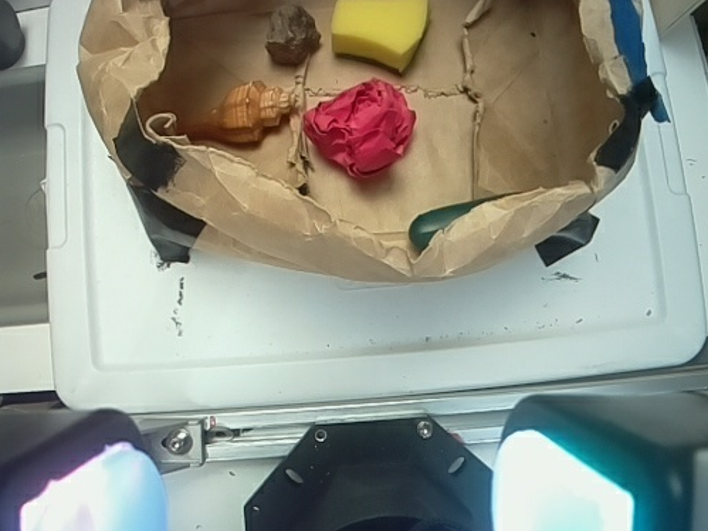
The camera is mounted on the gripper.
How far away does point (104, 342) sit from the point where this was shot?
0.279 m.
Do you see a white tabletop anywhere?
Yes.
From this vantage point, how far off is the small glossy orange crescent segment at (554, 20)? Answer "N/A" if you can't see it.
N/A
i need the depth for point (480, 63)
0.304 m.
